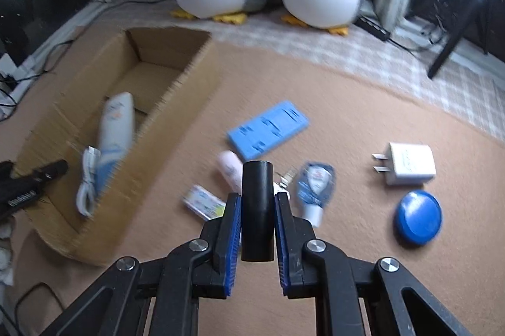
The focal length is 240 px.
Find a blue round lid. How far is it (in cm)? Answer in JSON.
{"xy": [418, 216], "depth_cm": 16.4}
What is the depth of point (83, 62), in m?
0.362
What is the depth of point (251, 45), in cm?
32.2
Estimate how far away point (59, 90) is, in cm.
32.8
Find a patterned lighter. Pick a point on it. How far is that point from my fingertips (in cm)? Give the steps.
Where the fingertips would meet: at (258, 204), depth ≈ 12.9 cm
Patterned lighter: at (203, 202), depth ≈ 19.6 cm
Forward = object depth - fingertip depth = 19.6 - 12.9 = 6.7 cm
Right of the fingertips ≈ -4.6 cm
Down from the fingertips ≈ 1.8 cm
Total distance = sqrt(forward^2 + right^2 + down^2) = sqrt(6.7^2 + (-4.6)^2 + 1.8^2) = 8.3 cm
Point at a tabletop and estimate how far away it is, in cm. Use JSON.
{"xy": [385, 236], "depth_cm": 17.3}
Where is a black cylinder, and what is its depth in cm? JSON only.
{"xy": [257, 210], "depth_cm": 11.0}
